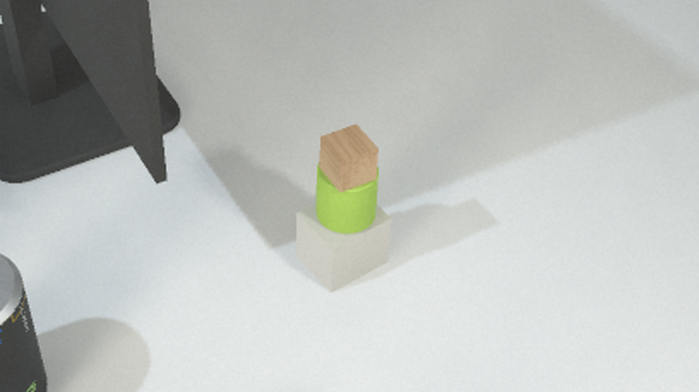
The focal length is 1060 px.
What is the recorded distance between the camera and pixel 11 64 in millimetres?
928

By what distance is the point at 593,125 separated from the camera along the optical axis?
36.41 inches

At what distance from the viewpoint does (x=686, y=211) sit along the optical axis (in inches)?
33.67

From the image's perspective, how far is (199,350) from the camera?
73.8 centimetres

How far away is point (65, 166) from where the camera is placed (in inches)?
33.80

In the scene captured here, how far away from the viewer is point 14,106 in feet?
2.955

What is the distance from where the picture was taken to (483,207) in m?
0.849

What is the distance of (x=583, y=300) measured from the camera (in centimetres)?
78.6

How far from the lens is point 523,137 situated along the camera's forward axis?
91.1 centimetres
